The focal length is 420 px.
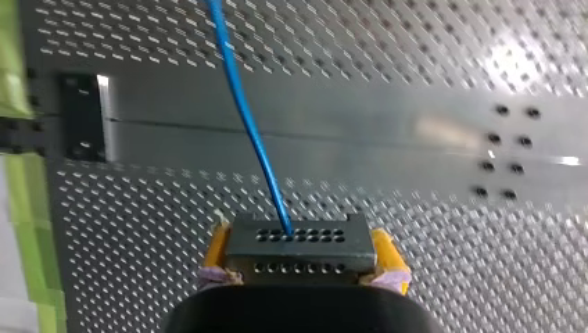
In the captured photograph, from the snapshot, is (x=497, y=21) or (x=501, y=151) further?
(x=501, y=151)

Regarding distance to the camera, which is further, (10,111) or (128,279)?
(128,279)

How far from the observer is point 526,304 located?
49.2 cm

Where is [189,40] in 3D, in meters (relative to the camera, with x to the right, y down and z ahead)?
(-0.108, -0.140, 0.427)

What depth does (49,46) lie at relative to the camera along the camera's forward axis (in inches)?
17.48

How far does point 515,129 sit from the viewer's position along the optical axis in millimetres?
423

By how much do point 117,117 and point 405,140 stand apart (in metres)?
0.32

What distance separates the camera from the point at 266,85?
434mm

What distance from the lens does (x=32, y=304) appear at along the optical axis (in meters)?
0.57

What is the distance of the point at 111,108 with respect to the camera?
1.511 feet

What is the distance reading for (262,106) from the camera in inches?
17.39

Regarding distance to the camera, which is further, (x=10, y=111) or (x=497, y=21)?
(x=10, y=111)

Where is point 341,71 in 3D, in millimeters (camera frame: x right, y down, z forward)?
(47, -108, 421)

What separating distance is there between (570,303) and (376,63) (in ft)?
1.18

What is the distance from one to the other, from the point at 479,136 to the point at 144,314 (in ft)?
1.52

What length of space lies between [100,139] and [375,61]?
31.1 cm

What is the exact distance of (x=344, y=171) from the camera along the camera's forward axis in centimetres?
45.7
